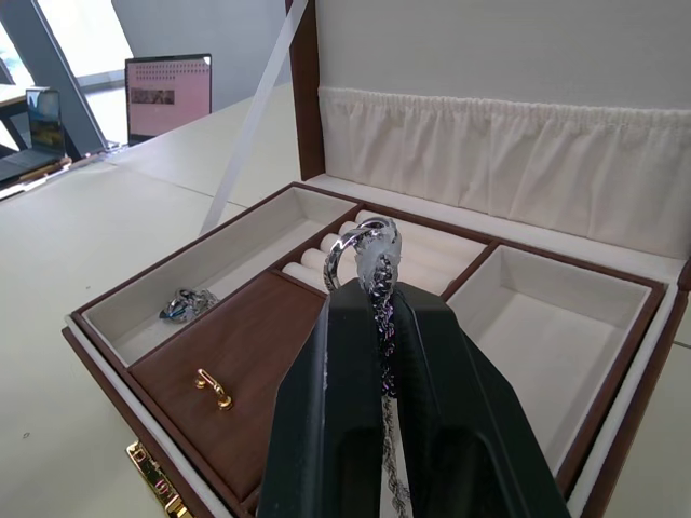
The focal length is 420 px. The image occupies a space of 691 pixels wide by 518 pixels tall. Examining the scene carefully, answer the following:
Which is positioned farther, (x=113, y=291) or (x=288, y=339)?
(x=113, y=291)

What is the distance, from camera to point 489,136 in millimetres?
210

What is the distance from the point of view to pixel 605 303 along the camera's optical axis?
17.3cm

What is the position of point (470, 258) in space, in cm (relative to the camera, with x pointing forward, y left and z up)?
(19.3, -5.7, -0.1)

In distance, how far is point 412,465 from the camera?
0.067 m

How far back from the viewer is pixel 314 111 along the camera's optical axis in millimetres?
286

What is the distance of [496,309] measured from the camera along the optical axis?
193 mm

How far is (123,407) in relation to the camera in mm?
164

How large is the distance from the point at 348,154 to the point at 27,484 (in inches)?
9.74

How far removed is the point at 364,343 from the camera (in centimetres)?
6.8

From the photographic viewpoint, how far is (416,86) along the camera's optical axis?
232 millimetres

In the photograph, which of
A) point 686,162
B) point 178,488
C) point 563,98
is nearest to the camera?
point 178,488

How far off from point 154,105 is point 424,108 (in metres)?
1.048

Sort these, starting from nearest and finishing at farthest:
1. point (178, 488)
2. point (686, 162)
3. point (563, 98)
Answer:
point (178, 488)
point (686, 162)
point (563, 98)

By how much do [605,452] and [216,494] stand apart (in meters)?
0.110

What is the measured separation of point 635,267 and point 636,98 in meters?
0.067

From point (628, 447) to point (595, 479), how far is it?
21 millimetres

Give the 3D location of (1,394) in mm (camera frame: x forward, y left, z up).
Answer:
(251, 207, -84)

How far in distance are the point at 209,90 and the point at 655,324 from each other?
100.1cm

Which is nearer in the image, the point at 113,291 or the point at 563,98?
the point at 563,98

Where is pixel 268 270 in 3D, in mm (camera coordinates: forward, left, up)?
(210, 38, -7)

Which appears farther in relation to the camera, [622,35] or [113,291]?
[113,291]

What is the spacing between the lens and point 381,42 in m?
0.239
